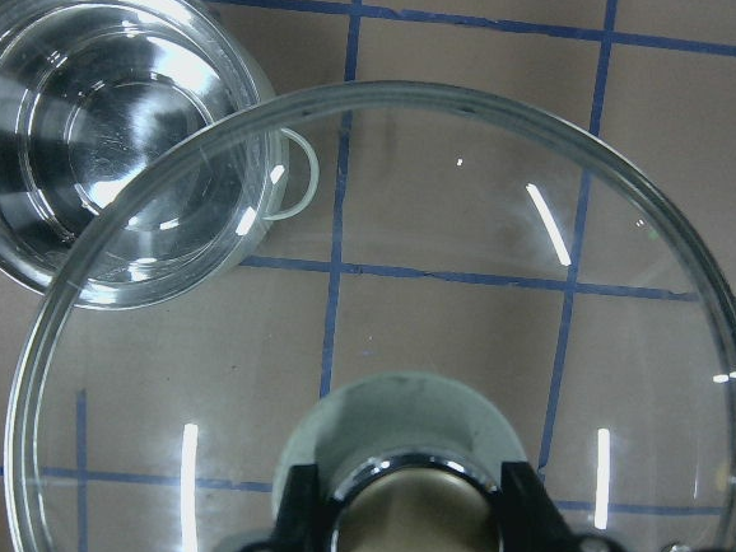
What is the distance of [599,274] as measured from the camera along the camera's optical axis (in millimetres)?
587

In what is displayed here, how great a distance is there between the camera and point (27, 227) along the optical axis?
467 millimetres

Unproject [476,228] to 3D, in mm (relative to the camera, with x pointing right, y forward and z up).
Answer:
(105, 574, 46)

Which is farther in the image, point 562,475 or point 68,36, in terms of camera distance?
point 562,475

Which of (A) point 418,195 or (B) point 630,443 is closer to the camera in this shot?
(A) point 418,195

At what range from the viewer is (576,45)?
0.550 metres

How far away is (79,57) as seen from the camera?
1.569 feet

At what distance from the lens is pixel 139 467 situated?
1.984 feet

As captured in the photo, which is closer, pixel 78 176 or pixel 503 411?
pixel 78 176

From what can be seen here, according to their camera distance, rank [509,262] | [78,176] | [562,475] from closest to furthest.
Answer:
[78,176] → [509,262] → [562,475]

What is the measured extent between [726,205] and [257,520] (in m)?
0.571

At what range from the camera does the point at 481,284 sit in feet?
1.920

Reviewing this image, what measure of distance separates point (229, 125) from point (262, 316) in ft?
1.358

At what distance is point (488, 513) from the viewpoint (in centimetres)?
12.9

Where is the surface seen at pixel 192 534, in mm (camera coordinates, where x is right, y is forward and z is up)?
(-184, 619, -273)

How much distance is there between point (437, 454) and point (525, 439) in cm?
52.2

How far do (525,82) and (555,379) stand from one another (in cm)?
29.5

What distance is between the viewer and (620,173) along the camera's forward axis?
0.622ft

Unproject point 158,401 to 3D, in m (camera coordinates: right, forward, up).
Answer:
(-0.211, 0.593, -0.126)

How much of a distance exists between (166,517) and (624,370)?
49.7cm

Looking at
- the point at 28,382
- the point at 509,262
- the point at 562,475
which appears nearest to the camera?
the point at 28,382

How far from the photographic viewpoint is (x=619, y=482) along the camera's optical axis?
2.030ft

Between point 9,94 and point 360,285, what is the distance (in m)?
0.332
